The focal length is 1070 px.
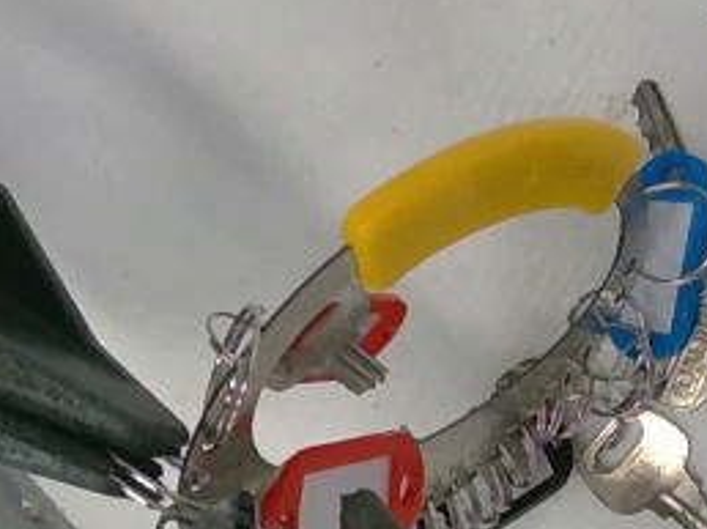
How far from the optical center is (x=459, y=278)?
11.17 inches

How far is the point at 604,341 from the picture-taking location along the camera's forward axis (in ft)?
0.805

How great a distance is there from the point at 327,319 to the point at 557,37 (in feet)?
0.447

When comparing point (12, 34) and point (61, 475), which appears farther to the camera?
point (12, 34)

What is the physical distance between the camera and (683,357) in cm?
24.6

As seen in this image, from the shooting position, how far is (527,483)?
25.4cm

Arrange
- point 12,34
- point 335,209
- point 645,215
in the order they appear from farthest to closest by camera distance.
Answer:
point 12,34 → point 335,209 → point 645,215

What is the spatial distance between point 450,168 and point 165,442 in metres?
0.062

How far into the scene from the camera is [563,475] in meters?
0.259

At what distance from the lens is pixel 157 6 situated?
0.350 metres

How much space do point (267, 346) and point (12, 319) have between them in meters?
0.039

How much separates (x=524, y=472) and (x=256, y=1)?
0.539ft

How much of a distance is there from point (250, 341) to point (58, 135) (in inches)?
9.17

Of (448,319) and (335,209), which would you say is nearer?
(448,319)

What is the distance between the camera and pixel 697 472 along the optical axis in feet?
0.808

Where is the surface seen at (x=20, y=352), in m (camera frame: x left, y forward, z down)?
(0.046, 0.146, 0.012)

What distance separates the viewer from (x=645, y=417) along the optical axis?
252 mm

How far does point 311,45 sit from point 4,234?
0.148 meters

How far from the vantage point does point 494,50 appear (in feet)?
0.935

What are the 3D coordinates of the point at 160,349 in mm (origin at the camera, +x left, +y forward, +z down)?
(62, 336, 27)

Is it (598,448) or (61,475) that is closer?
(61,475)

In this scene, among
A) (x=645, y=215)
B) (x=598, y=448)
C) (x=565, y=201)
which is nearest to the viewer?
(x=565, y=201)

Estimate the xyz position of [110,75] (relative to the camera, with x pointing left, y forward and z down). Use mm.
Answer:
(81, 359, -62)
